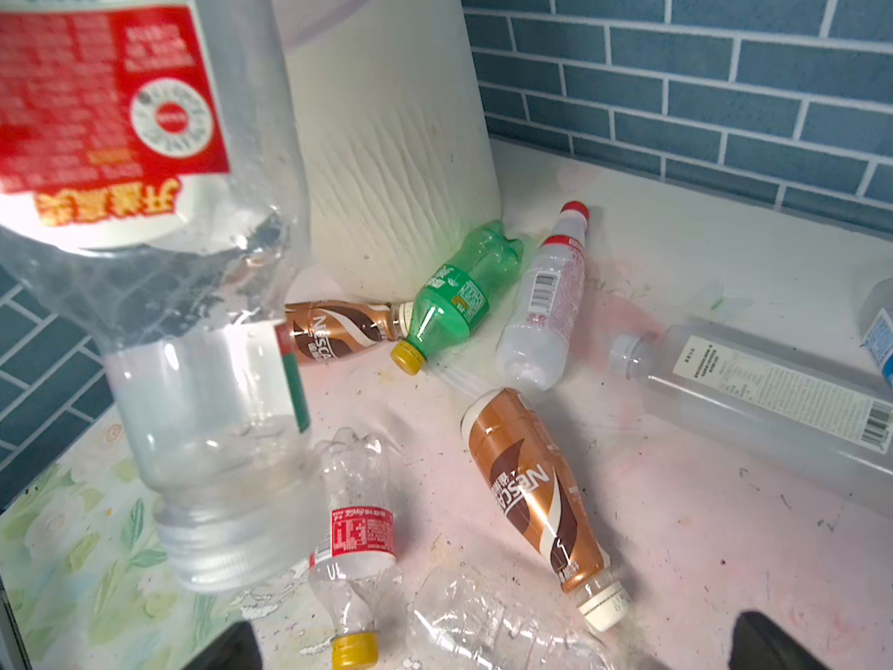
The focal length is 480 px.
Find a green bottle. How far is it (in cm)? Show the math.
Pixel: (457, 296)
Edges: (399, 366), (506, 238)
Apparent size = √((506 - 399)² + (366 - 238)²) = 167 px
Physical size ≈ 15.8 cm
Depth = focal length · physical size / apparent size = 480 · 15.8 / 167 = 45.4 cm
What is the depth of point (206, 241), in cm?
9.4
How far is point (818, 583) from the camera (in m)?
0.30
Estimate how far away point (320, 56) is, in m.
0.32
